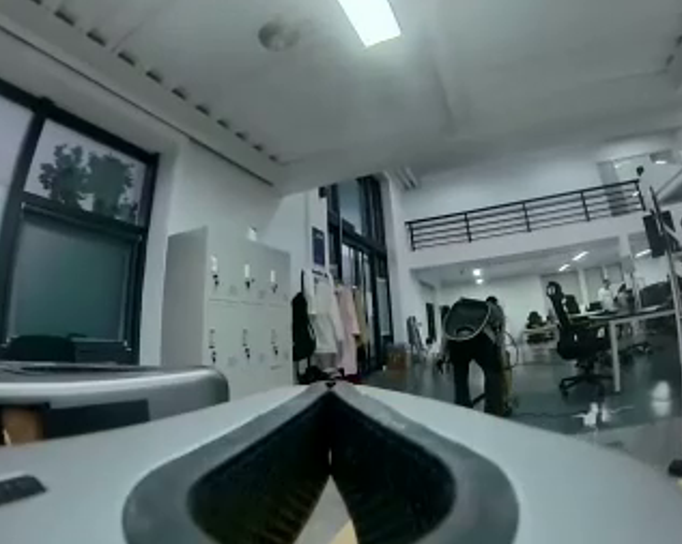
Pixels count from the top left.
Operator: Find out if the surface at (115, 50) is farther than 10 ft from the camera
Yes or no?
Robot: no
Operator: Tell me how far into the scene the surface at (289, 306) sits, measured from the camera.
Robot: 8.1 ft.
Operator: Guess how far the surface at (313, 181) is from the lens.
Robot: Roughly 9.8 ft.
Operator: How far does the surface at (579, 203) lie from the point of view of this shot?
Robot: Close to 13.4 ft.
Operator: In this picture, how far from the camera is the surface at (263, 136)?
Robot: Roughly 8.5 ft from the viewpoint.
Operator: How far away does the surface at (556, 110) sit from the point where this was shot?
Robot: 6.8 ft or so.
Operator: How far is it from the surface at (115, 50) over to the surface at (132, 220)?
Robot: 3.9 ft
